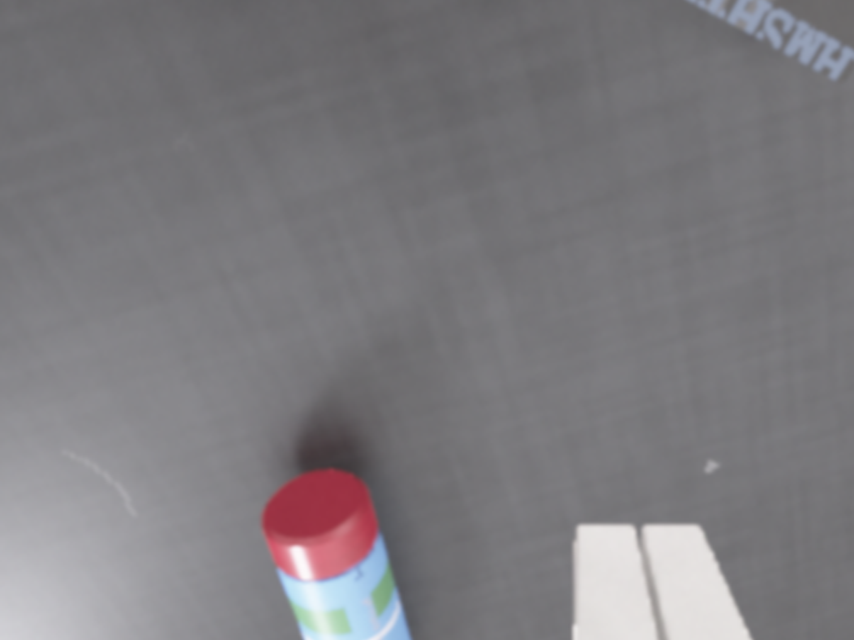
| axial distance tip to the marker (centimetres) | 4 |
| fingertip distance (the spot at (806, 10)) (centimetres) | 8 |
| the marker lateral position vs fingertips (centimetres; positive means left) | 4 |
